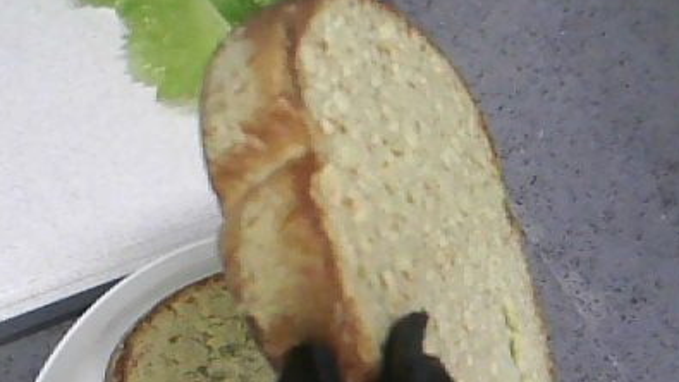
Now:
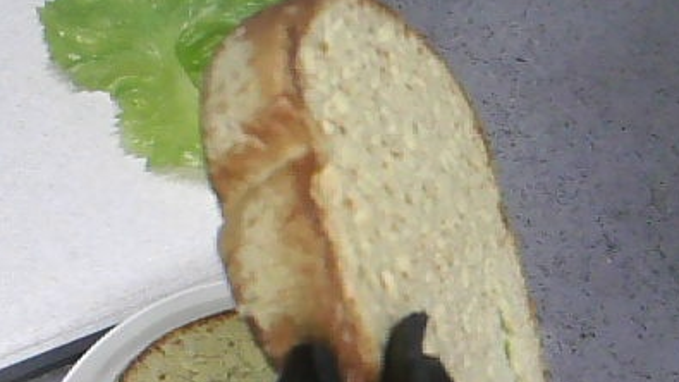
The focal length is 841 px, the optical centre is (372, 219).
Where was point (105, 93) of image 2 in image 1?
[111, 10]
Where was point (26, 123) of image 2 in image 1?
[21, 41]
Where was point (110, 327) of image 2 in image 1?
[116, 280]
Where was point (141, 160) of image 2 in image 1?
[151, 89]
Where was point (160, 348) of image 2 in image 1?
[171, 307]
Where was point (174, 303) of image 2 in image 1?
[187, 256]
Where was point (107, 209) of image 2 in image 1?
[112, 144]
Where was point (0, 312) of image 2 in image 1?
out of view
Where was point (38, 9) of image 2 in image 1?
out of view
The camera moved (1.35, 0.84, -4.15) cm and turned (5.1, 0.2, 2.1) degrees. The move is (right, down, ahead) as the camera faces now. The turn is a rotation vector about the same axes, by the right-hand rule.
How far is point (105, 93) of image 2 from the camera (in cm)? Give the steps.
In image 1: (111, 10)
Lens distortion: small
Without the rotation = (111, 10) rotated by (-5.1, -0.2, -2.1) degrees = (106, 97)
Shift in y = 97 - 93 = 4 px, too small to triangulate
Depth ≈ 39.9 cm
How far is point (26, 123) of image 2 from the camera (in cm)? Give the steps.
In image 1: (21, 41)
Lens distortion: small
Without the rotation = (21, 41) rotated by (-5.1, -0.2, -2.1) degrees = (18, 131)
Shift in x = 18 - 26 = -8 px, too small to triangulate
Depth ≈ 37.6 cm
